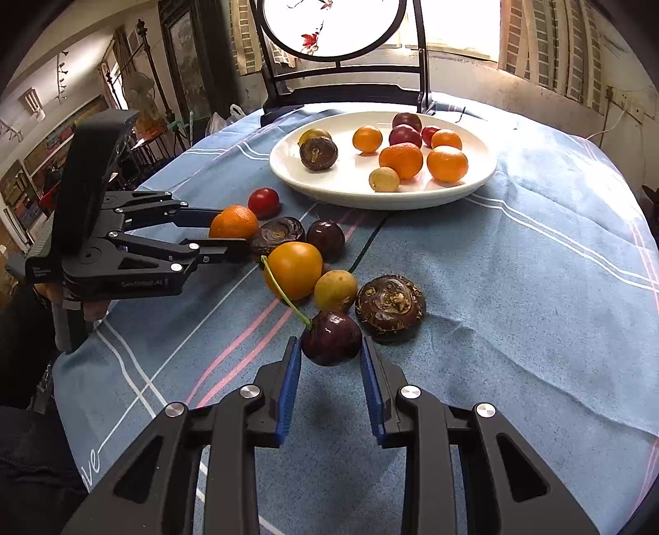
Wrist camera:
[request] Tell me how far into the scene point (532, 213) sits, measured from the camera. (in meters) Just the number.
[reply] 0.192
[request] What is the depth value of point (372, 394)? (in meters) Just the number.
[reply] 0.081
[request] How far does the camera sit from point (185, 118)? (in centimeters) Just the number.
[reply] 143.7
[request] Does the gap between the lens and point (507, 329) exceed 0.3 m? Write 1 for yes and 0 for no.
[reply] 0
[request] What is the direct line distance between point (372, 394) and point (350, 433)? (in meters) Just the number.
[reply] 0.049
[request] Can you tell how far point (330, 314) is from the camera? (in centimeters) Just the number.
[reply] 12.0
